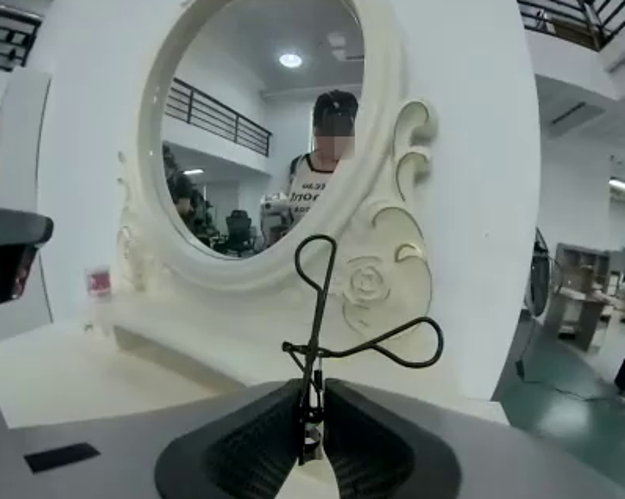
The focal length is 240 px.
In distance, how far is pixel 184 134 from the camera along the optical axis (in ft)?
1.405

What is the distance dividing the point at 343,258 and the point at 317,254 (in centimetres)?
3.5

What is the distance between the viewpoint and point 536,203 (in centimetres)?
25.1

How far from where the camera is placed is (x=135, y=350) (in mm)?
383

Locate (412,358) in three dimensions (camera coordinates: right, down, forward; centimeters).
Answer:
(13.5, 14.8, 28.8)

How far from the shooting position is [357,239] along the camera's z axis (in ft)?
0.993

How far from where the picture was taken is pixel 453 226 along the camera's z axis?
0.267 metres

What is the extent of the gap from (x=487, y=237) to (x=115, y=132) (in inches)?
29.85

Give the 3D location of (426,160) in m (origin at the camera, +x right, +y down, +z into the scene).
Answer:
(0.138, -0.109, 0.262)

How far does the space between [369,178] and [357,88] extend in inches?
5.07

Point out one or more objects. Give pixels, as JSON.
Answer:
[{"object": "black wire eyelash curler", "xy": [314, 331]}]

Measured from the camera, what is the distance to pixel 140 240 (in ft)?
1.483

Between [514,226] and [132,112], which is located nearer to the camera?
[514,226]

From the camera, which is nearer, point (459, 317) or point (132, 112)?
point (459, 317)

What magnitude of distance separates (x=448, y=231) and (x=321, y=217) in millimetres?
164

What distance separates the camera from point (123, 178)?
44.8 centimetres

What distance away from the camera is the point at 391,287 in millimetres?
290
